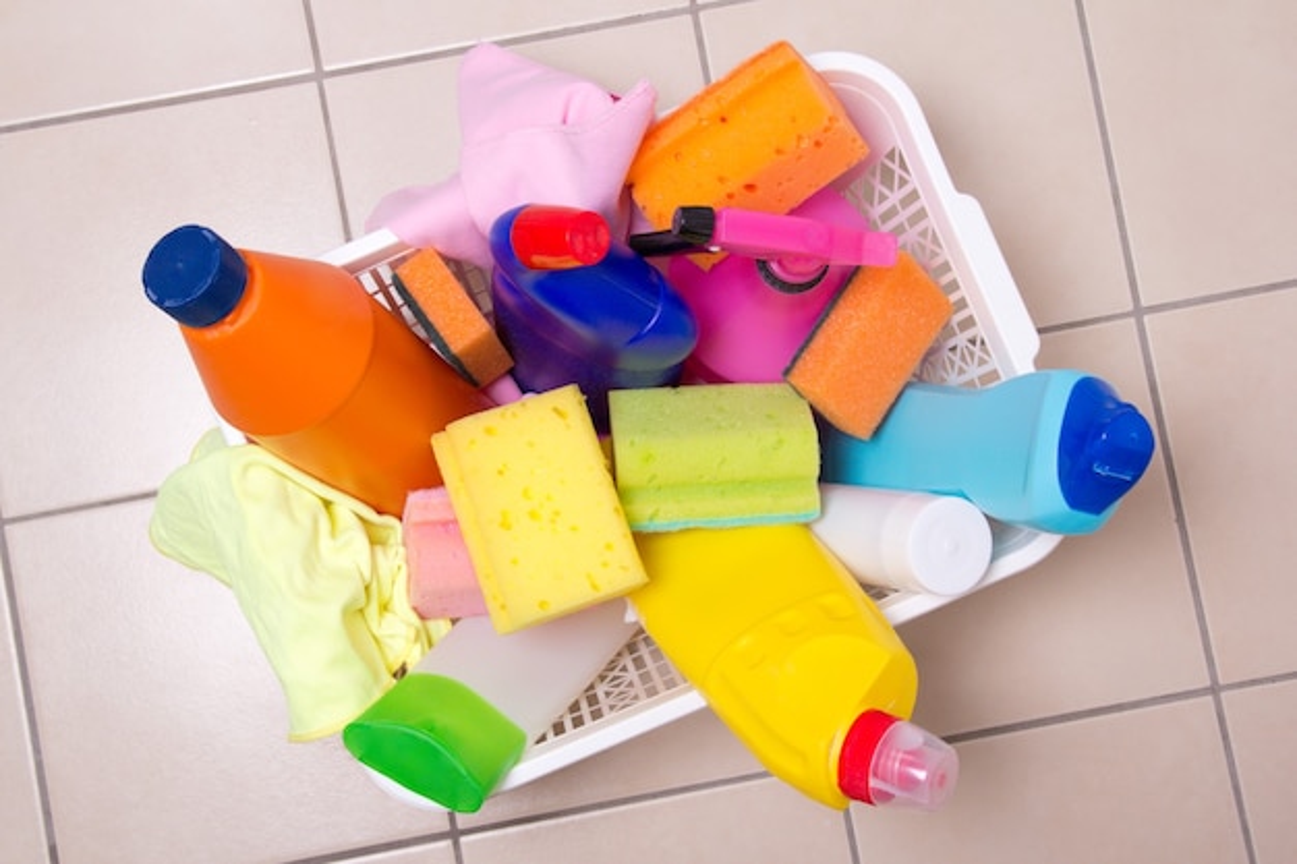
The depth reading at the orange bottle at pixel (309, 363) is 89.6 cm.
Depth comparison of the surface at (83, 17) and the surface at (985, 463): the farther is the surface at (83, 17).
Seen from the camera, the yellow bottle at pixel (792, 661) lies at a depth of 91.6 cm.
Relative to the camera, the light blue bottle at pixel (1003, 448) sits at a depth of 94.1 cm.
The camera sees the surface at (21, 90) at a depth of 119.8 cm.
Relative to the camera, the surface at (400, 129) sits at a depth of 119.5 cm.
